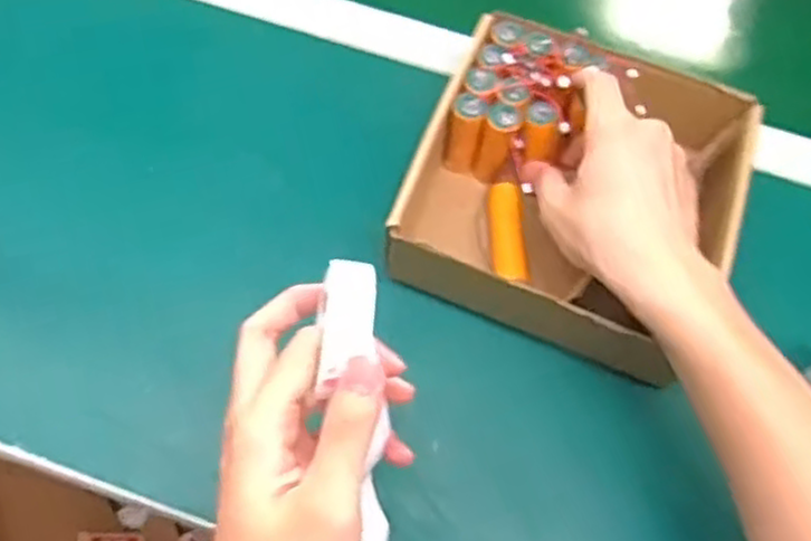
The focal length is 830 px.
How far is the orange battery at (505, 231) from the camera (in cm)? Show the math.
Edge pixels: (501, 180), (511, 281)
Actual size ≈ 6.8 cm
Size in the image = √((511 - 501)² + (281 - 180)²) = 101 px
Depth = focal length × actual size / size in the image = 830 × 6.8 / 101 = 55.9 cm
